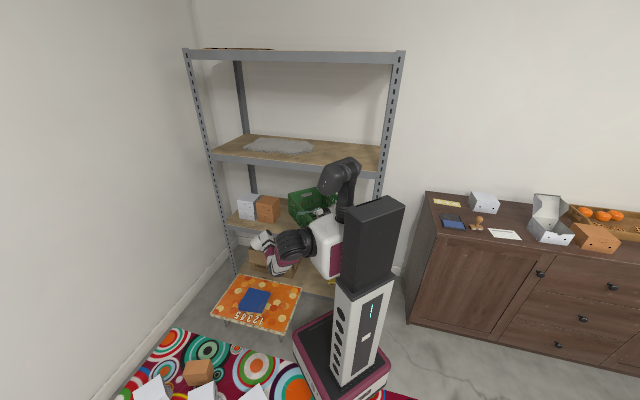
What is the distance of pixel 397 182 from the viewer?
162.9 centimetres

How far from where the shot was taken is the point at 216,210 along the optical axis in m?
1.930

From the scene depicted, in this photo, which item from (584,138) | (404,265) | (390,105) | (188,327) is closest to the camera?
(390,105)

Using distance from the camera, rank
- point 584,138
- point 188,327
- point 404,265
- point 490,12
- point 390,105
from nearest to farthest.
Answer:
point 390,105, point 490,12, point 584,138, point 188,327, point 404,265

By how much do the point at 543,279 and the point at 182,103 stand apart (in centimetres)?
222.0

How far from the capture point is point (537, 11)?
3.530 ft

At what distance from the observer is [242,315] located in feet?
4.815

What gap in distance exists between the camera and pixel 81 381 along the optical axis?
3.667 feet

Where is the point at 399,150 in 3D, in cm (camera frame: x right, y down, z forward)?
(51.0, -31.8, 152.3)

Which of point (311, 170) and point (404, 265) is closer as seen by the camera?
point (311, 170)

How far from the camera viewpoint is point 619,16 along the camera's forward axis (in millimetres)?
1023

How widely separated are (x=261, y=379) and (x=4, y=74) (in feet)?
5.492

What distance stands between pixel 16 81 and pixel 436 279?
1.975 meters

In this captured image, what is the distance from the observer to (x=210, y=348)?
1.475 metres

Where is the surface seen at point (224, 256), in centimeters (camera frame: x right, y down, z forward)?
(-85.0, 50.3, 211.1)

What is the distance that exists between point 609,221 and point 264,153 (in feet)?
6.399

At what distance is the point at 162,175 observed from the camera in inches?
54.68

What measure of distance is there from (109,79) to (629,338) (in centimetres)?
284.7

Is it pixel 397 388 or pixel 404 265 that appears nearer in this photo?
pixel 397 388

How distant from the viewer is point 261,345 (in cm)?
149.9

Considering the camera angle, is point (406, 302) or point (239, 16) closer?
point (239, 16)

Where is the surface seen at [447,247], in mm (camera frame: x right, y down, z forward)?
(672, 250, 1251)

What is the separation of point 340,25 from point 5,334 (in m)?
1.935
